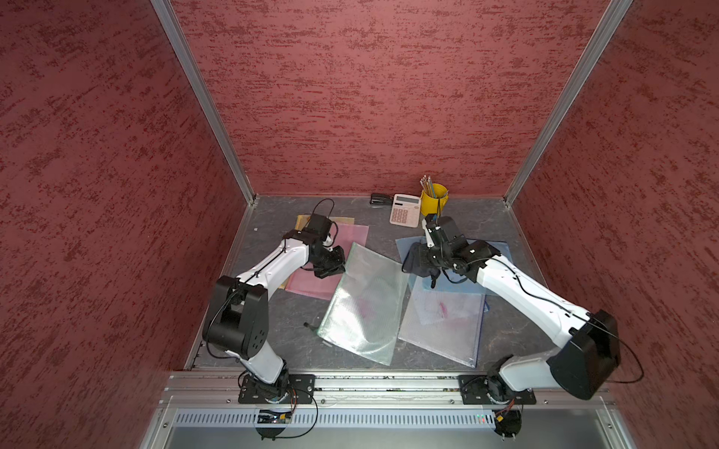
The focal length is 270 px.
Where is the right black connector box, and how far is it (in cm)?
(509, 422), 72.3 cm
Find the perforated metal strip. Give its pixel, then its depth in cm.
(227, 418), 71.5 cm
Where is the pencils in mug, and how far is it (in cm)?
(426, 183), 105.6 cm
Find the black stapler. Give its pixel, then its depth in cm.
(377, 199), 120.4 cm
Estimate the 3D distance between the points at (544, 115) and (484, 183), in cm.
33.3
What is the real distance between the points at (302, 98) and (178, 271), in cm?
66.9
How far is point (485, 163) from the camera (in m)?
1.117
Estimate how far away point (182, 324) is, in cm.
81.9
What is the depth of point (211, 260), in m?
0.981
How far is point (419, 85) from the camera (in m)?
0.873
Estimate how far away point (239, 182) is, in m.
1.165
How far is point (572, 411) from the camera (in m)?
0.769
